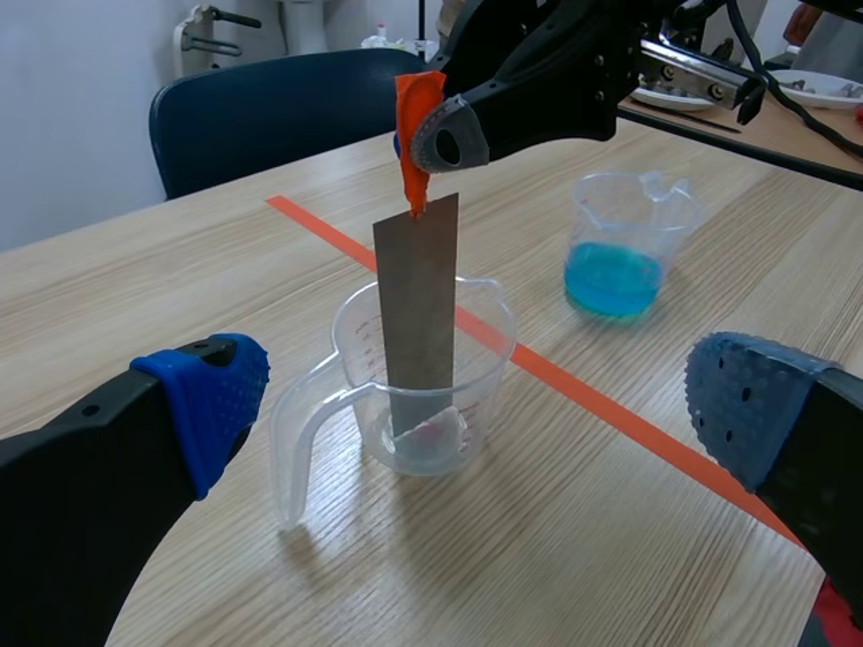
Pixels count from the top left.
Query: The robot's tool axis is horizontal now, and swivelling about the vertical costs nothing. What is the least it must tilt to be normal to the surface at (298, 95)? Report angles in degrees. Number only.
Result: 30
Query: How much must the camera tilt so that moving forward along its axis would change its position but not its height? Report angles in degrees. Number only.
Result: 40
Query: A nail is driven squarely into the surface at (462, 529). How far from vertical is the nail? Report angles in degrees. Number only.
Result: 0
